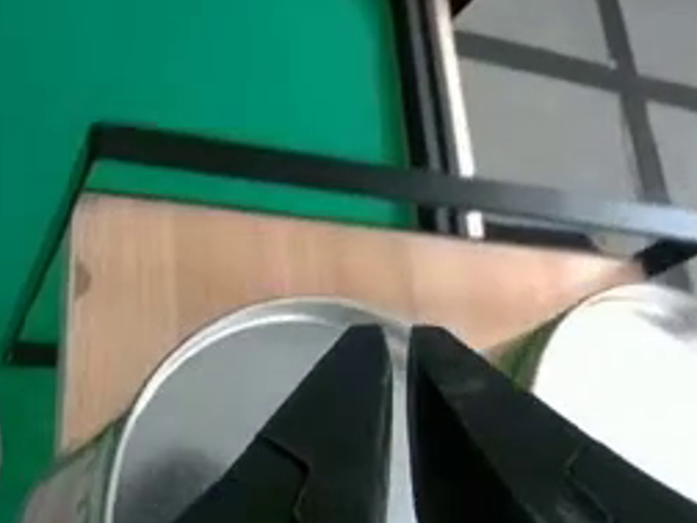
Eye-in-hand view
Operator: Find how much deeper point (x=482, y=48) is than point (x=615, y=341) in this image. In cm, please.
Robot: 160.9
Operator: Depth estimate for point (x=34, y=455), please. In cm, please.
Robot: 34.6
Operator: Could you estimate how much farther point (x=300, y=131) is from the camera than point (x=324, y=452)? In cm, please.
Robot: 38.9
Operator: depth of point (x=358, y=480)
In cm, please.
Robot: 6.9
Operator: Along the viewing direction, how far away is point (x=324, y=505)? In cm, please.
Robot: 6.5
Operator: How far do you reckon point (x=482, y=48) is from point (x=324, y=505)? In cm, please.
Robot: 179.7
